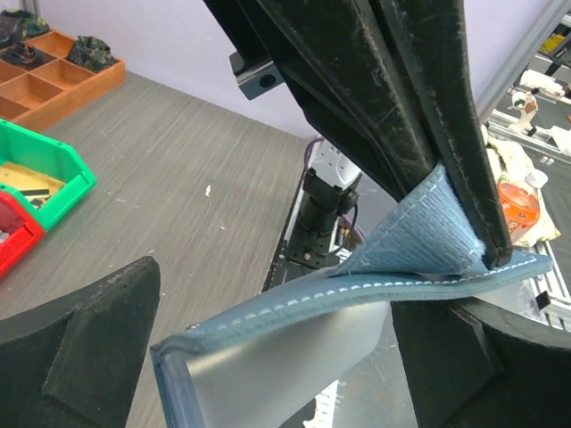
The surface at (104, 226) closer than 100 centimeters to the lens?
Yes.
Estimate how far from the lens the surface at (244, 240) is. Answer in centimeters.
64.6
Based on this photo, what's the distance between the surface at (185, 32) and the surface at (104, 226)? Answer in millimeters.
487
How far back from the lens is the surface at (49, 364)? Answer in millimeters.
74
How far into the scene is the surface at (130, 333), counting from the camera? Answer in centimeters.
11.5
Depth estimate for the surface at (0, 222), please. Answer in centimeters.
50.5
